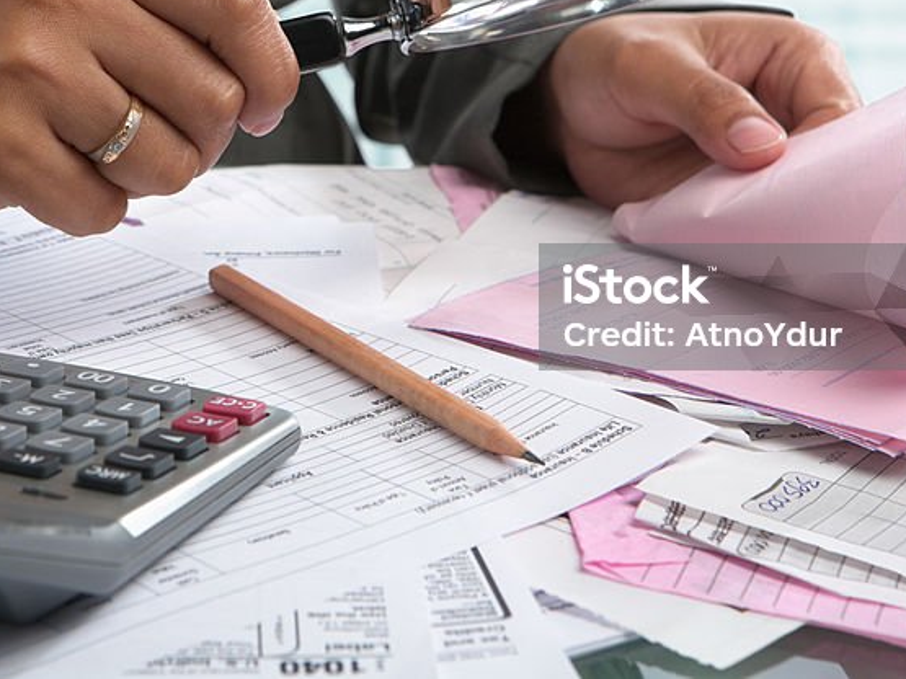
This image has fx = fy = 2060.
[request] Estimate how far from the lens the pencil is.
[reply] 26.8 in
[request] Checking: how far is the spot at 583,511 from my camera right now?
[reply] 23.8 in
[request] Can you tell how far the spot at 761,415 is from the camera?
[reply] 25.9 in
